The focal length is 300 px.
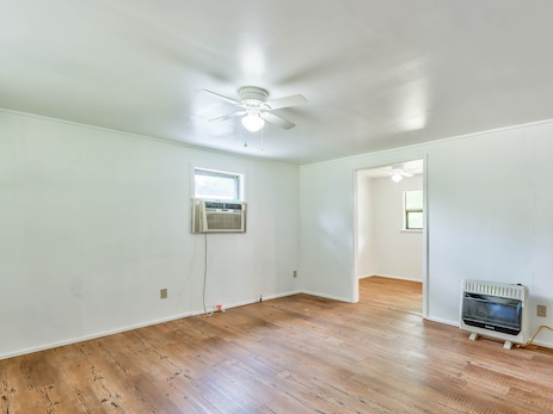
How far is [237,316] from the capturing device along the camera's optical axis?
14.0ft

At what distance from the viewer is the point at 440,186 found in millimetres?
3788

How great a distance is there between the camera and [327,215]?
521cm

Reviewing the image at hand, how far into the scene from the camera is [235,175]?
5.00 m

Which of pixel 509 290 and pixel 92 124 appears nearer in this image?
pixel 509 290

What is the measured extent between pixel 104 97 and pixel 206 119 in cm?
88

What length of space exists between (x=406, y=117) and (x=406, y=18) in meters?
1.59

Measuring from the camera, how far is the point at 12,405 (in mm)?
2319

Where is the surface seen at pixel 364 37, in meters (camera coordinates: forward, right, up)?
(1.75, 0.53, 0.98)

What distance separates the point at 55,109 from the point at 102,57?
4.73 feet

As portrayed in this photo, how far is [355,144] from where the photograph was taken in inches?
164

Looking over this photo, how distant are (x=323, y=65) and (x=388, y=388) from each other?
2.48 metres

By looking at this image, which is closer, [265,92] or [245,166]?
[265,92]

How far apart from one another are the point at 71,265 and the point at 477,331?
14.8ft

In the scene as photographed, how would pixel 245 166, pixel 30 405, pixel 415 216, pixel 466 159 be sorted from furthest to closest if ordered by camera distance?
pixel 415 216
pixel 245 166
pixel 466 159
pixel 30 405

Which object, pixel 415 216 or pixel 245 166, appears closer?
pixel 245 166

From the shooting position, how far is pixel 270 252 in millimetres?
5253

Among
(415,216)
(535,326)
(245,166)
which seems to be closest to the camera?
(535,326)

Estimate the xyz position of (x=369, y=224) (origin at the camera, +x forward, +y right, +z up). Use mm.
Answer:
(7173, 2331, -451)

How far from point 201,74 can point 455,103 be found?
2175mm

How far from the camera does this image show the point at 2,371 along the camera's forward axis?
2865 mm

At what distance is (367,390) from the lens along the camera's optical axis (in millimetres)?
2232

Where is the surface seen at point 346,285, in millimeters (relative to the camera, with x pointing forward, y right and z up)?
(4882, 1209, -1327)
